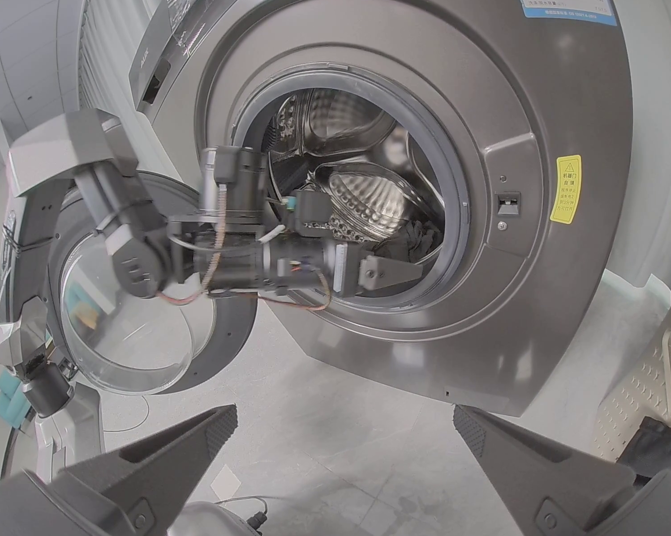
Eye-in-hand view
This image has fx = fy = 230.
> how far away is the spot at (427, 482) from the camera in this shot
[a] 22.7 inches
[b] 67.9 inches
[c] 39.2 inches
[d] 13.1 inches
d
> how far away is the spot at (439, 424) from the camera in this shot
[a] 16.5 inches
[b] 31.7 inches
a
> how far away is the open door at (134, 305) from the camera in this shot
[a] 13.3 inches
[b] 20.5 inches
a
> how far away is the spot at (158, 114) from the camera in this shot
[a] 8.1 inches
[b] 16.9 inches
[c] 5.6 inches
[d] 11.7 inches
d
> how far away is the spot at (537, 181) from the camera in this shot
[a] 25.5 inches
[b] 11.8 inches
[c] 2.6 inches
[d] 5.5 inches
d
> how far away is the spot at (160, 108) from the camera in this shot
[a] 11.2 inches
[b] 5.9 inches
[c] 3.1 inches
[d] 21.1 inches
a
